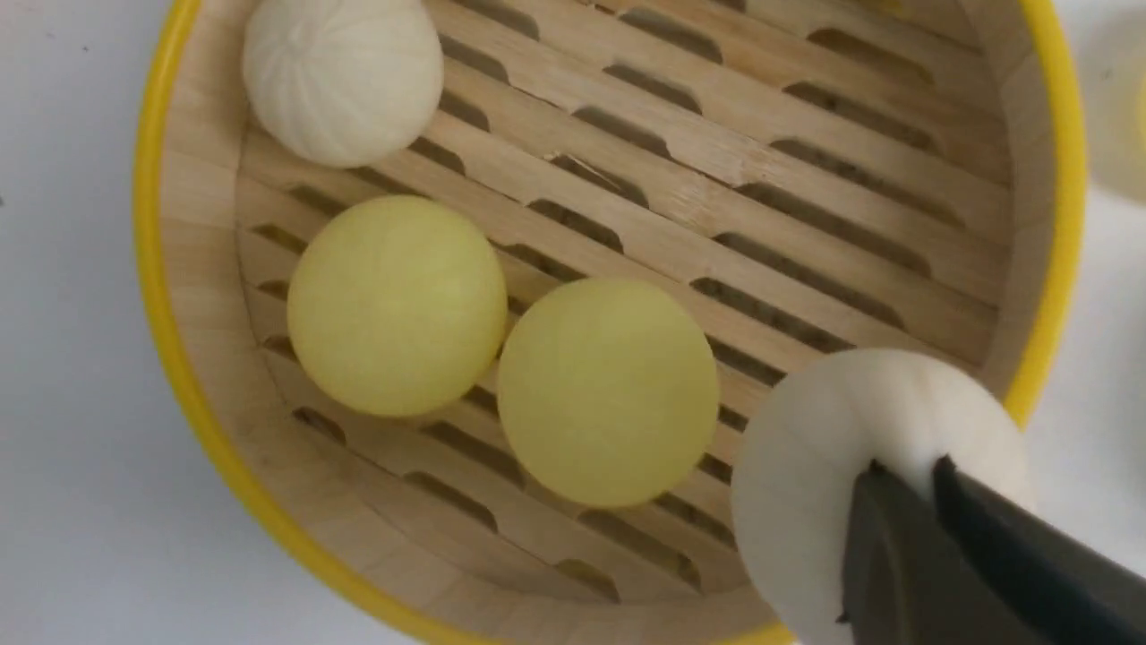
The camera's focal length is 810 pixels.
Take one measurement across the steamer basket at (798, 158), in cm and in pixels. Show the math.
Actual size ≈ 21.0 cm
Opposite edges: (151, 322), (1063, 322)
Size in pixels = 1063 - 151 = 912 px
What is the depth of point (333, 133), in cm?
20.7
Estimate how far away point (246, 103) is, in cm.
23.9
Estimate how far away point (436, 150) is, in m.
0.232
